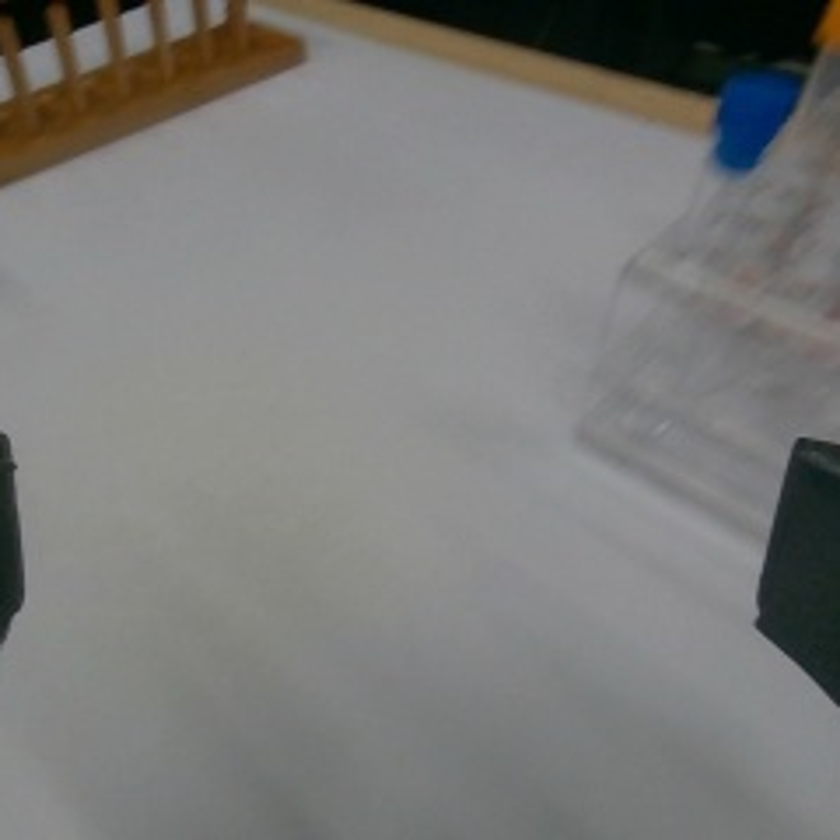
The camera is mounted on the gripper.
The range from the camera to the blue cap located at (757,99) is 0.179 meters.
